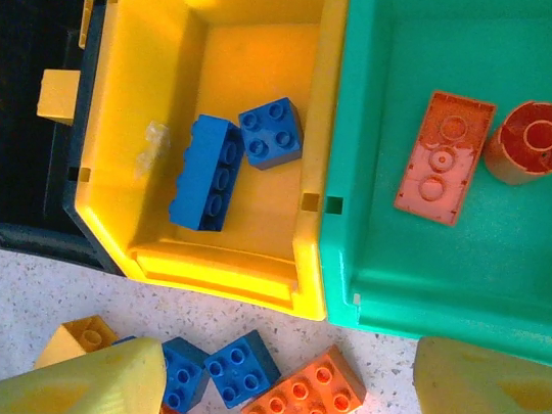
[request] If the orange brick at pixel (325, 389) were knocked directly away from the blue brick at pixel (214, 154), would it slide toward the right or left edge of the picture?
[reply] right
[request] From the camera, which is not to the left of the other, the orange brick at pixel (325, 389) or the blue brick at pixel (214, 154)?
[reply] the orange brick
